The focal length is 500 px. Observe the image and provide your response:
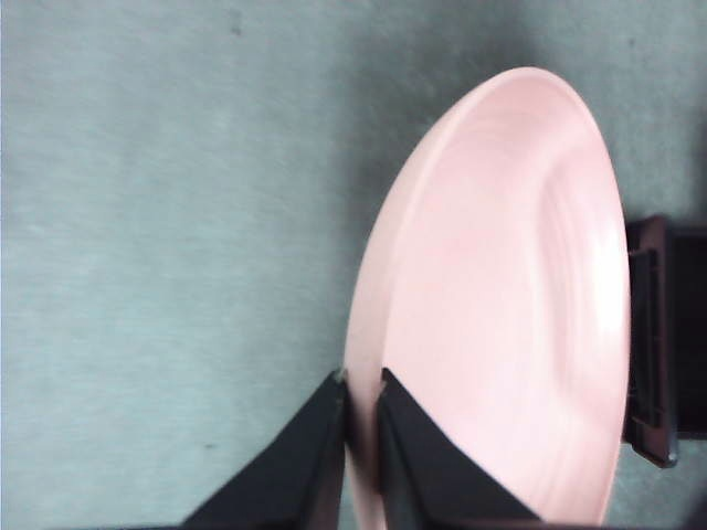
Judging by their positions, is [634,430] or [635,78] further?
[635,78]

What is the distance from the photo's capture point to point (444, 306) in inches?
7.60

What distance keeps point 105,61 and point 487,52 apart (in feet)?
0.77

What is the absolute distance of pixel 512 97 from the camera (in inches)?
7.36

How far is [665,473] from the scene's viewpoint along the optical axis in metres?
0.28

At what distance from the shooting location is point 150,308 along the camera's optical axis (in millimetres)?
300

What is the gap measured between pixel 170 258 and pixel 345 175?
116 millimetres

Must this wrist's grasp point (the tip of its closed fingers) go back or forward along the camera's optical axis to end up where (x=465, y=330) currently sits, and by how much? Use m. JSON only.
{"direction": "forward", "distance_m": 0.078}

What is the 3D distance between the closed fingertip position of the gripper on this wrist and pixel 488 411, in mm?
107

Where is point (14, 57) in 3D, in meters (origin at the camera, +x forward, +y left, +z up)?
(0.315, 0.218, 0.131)

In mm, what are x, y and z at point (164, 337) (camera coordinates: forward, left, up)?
(299, 117, -43)

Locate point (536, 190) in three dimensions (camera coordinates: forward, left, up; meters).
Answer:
(0.225, -0.078, 0.034)

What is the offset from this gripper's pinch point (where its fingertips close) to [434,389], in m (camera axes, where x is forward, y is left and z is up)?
(0.065, -0.026, -0.017)

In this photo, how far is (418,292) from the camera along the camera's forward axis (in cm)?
18.0

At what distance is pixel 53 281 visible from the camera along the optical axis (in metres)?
0.30

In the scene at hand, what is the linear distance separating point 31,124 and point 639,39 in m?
0.37

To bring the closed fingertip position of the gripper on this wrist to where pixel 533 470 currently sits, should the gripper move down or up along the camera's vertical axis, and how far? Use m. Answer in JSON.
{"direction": "down", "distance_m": 0.062}

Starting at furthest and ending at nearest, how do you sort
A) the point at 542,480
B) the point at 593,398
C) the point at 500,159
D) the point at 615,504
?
the point at 615,504 > the point at 593,398 > the point at 542,480 > the point at 500,159

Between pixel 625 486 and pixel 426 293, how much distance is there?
7.73 inches

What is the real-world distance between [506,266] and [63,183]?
26.5 cm

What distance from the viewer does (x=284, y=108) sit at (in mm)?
306

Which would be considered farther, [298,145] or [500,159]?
[298,145]

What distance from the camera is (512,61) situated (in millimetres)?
304

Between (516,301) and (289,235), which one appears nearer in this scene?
(516,301)

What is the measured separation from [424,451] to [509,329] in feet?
0.49

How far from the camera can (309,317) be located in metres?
0.30

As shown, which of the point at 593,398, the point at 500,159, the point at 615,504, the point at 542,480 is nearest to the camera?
the point at 500,159
